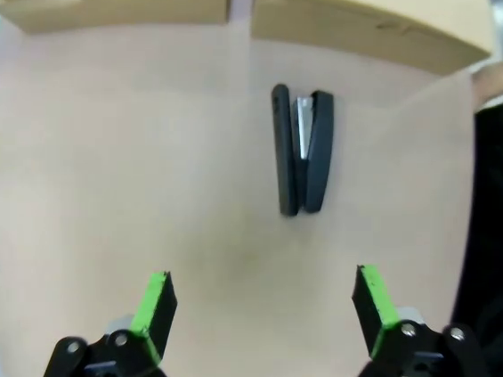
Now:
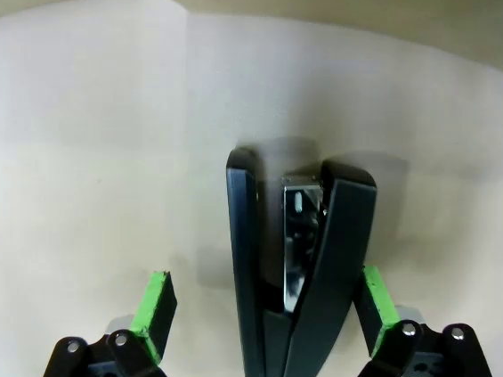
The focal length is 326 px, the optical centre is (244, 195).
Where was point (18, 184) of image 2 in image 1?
[137, 117]
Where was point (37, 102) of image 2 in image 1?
[163, 71]
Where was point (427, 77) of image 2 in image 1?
[347, 67]
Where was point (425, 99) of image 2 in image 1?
[347, 75]
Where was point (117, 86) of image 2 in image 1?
[214, 67]
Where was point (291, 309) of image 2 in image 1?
[304, 159]
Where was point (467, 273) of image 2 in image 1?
[386, 157]
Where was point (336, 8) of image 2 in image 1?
[310, 39]
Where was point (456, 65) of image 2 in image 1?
[359, 62]
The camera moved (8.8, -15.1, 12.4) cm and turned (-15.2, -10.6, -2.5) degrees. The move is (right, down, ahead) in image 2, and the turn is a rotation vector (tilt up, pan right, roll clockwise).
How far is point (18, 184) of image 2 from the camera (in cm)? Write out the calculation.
Match in image 1: (137, 117)
Lens distortion: too large to triangulate
Depth by eye ~ 16.0 cm
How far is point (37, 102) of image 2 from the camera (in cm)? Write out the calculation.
Match in image 1: (163, 71)
Lens distortion: too large to triangulate
Depth by eye ~ 14.3 cm
